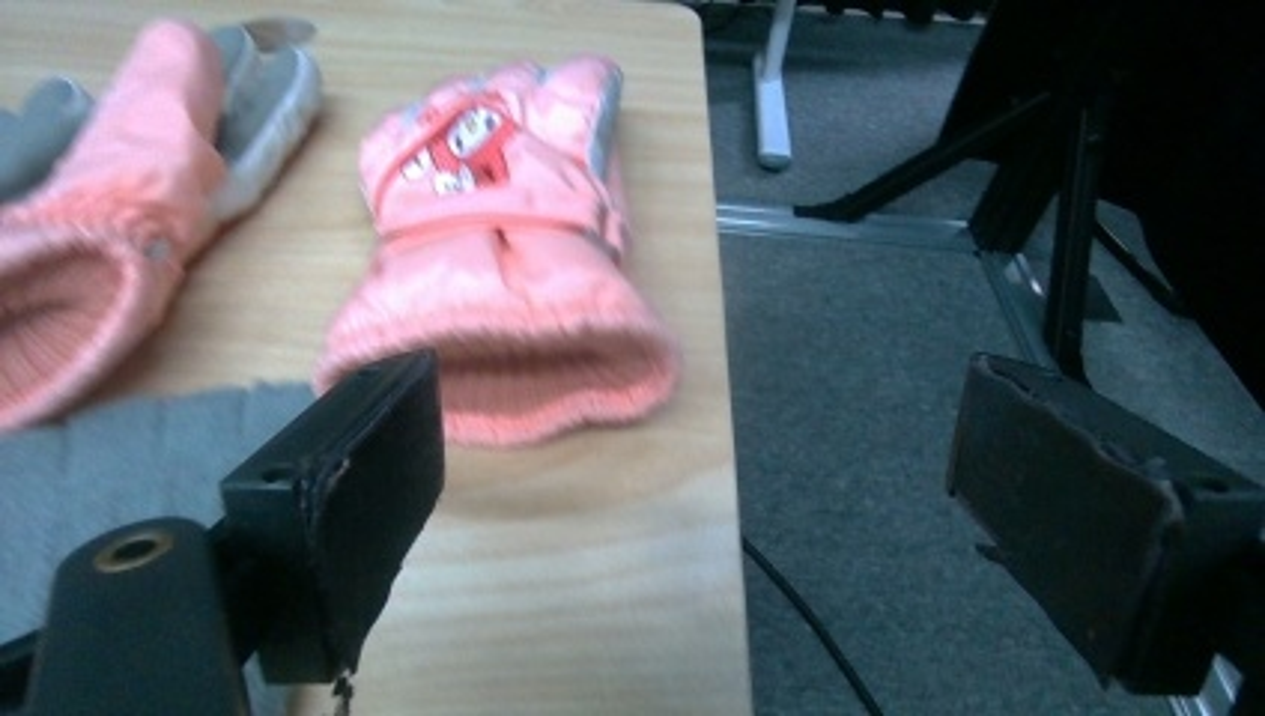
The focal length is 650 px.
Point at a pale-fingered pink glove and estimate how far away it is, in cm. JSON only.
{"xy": [102, 234], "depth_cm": 17.7}
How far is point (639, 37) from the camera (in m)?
0.391
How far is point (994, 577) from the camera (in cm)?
81.5
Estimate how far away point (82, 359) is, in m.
0.175
